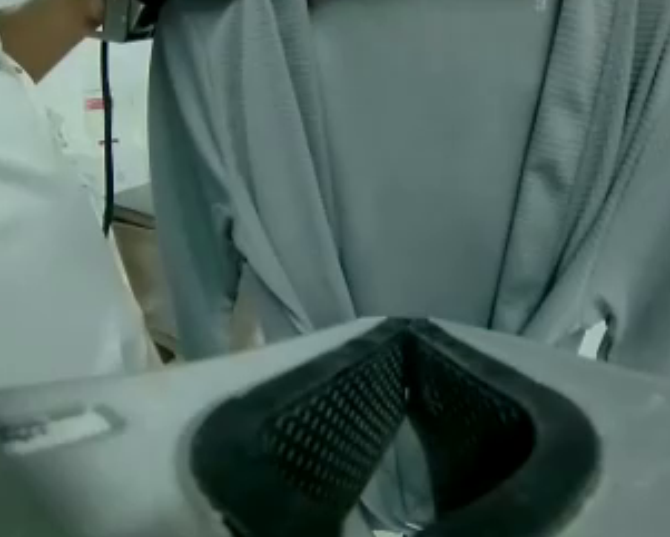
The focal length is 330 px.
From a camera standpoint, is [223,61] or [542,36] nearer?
[542,36]

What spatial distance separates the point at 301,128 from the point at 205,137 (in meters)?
0.086

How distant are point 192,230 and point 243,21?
0.635 feet

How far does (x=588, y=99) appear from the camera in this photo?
0.144 metres

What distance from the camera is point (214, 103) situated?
0.242 m

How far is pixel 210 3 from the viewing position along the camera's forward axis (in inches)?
8.41

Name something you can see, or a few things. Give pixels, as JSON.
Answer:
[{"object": "hem", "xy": [399, 482]}, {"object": "garment", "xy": [430, 139]}]

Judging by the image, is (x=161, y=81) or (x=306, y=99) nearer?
(x=306, y=99)

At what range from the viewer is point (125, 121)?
1543 mm

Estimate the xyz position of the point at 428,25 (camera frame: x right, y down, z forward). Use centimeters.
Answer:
(5.6, -15.2, 17.0)

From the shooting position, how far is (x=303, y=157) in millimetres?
234

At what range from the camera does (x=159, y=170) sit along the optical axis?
0.986ft

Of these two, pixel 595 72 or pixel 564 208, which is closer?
pixel 595 72

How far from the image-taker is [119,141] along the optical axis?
1556 mm

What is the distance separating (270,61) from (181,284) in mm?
234

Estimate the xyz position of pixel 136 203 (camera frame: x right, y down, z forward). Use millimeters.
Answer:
(-679, -179, 1107)

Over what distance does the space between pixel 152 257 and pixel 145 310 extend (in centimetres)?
32.2

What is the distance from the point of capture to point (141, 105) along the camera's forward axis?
1.547 m
